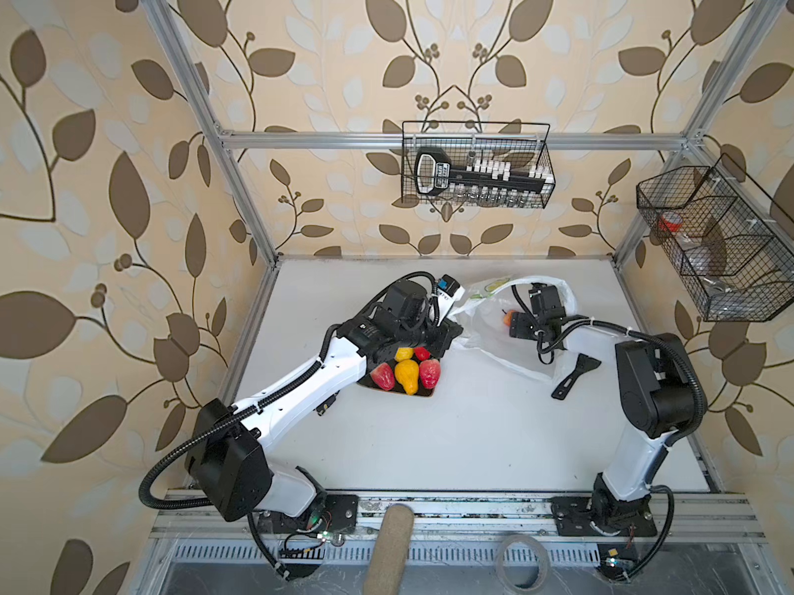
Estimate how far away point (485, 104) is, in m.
0.885
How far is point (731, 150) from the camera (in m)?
0.814
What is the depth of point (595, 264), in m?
1.218
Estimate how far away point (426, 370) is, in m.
0.914
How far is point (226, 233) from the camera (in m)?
1.035
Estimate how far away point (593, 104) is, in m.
0.877
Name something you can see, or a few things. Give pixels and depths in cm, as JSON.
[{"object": "side wire basket", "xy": [740, 258], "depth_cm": 74.1}, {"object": "tape roll", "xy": [543, 557], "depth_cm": 69.7}, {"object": "cardboard tube roll", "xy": [388, 556], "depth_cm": 67.9}, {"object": "rear wire basket", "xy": [435, 170], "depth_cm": 85.0}, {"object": "black socket tool set", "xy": [495, 181], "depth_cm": 83.8}, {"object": "red item in basket", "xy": [670, 221], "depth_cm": 89.2}]
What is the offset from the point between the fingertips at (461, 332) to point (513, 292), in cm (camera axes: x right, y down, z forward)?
12.2, -8.5, 5.5
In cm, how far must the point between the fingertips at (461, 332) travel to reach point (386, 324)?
22.2
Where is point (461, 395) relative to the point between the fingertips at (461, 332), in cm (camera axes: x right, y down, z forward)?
1.4, 17.3, 14.1
